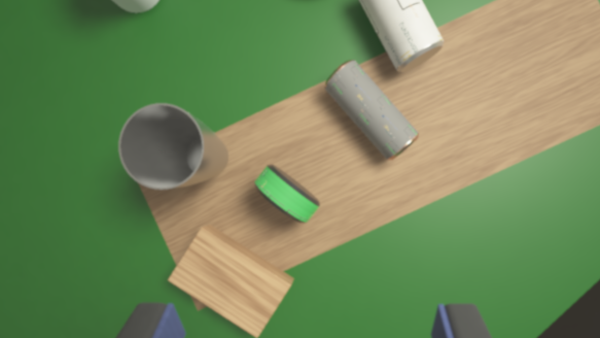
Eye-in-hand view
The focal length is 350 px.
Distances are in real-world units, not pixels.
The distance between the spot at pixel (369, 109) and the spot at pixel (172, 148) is 259 millimeters.
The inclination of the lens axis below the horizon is 84 degrees.
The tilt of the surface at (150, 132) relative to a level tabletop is 85 degrees.
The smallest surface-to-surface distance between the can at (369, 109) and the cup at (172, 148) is 151 millimeters.
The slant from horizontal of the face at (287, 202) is 14 degrees.
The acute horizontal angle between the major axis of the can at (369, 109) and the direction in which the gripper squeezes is 49 degrees.
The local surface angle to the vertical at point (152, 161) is 6 degrees.
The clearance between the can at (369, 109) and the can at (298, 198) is 103 millimeters.
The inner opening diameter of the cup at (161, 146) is 84 millimeters.
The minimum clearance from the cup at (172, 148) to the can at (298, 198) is 47 millimeters.
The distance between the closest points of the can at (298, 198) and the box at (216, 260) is 78 millimeters.
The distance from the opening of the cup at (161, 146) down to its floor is 128 millimeters.
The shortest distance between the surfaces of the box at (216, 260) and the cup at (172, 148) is 60 millimeters.
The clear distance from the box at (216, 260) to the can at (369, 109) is 207 millimeters.
